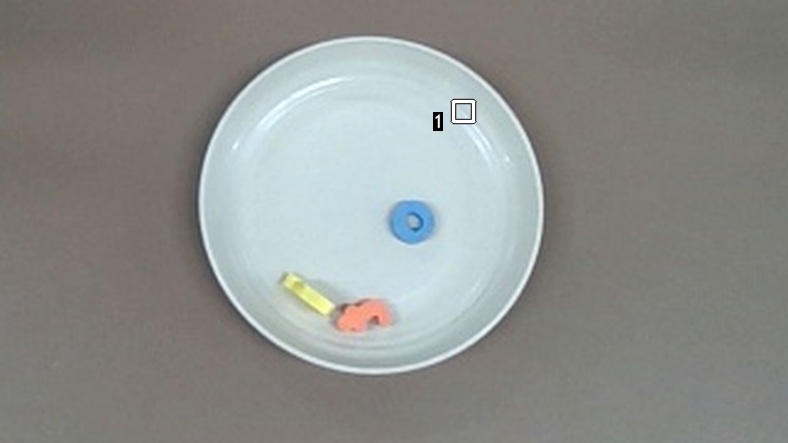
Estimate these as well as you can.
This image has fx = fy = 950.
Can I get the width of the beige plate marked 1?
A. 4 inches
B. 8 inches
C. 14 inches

B.

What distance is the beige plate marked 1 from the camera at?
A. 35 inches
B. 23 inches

B.

